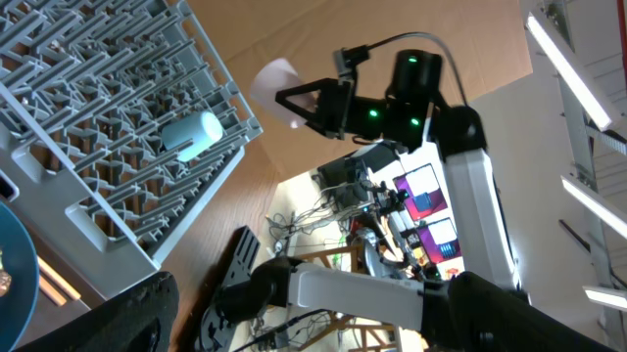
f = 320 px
Query: how far to strafe and how far to raise or lower to aim at the blue plate located at (18, 301)
Use centimetres. Reply in plain English.
Result: Shift it 26.5cm left and 15.2cm down.
Query: How deep is the blue plate located at (18, 301) relative to the fingertips, in the gripper's pointing direction, in centimetres? Reply in plain English.
Result: Around 13.2cm to go.
